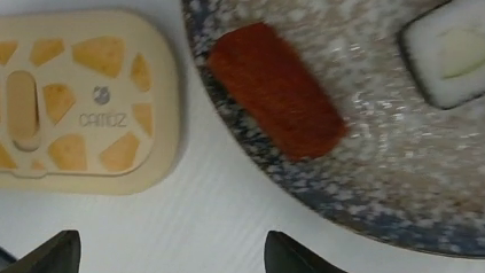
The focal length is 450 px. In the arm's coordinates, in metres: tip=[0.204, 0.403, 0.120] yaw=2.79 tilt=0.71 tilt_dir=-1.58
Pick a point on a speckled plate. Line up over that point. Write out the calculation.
Speckled plate: pixel (422, 178)
Where the gripper would land: (227, 179)
Gap right in the image ≈ 0.097 m
Gap up in the image ≈ 0.007 m
Image right, in the arm's axes = (cos(yaw), sin(yaw)) = (cos(2.79), sin(2.79)) = (-0.939, 0.344)
Image up, in the arm's axes = (-sin(yaw), cos(yaw)) = (-0.344, -0.939)
Move = gap right · image right + gap up · image up = 0.097 · (-0.939, 0.344) + 0.007 · (-0.344, -0.939) = (-0.093, 0.027) m
Goal = tip + move = (0.204, 0.403) + (-0.093, 0.027) = (0.111, 0.430) m
Distance to move = √((-0.093)² + 0.027²) = 0.097 m
Lined up already (within 0.02 m)? 0.097 ≥ 0.02, so no
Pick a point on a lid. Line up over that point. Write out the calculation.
Lid: pixel (61, 101)
Where the gripper would land: (227, 179)
Gap right in the image ≈ -0.095 m
Gap up in the image ≈ 0.043 m
Image right, in the arm's axes = (cos(yaw), sin(yaw)) = (cos(2.79), sin(2.79)) = (-0.939, 0.344)
Image up, in the arm's axes = (-sin(yaw), cos(yaw)) = (-0.344, -0.939)
Move = gap right · image right + gap up · image up = -0.095 · (-0.939, 0.344) + 0.043 · (-0.344, -0.939) = (0.074, -0.073) m
Goal = tip + move = (0.204, 0.403) + (0.074, -0.073) = (0.278, 0.330) m
Distance to move = √(0.074² + (-0.073)²) = 0.104 m
Lined up already (within 0.02 m)? 0.104 ≥ 0.02, so no
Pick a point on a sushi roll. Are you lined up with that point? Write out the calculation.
Sushi roll: pixel (468, 47)
Where the gripper would land: (227, 179)
Gap right in the image ≈ 0.103 m
Gap up in the image ≈ 0.065 m
Image right, in the arm's axes = (cos(yaw), sin(yaw)) = (cos(2.79), sin(2.79)) = (-0.939, 0.344)
Image up, in the arm's axes = (-sin(yaw), cos(yaw)) = (-0.344, -0.939)
Move = gap right · image right + gap up · image up = 0.103 · (-0.939, 0.344) + 0.065 · (-0.344, -0.939) = (-0.119, -0.026) m
Goal = tip + move = (0.204, 0.403) + (-0.119, -0.026) = (0.085, 0.377) m
Distance to move = √((-0.119)² + (-0.026)²) = 0.122 m
Lined up (within 0.02 m)? 0.122 ≥ 0.02, so no
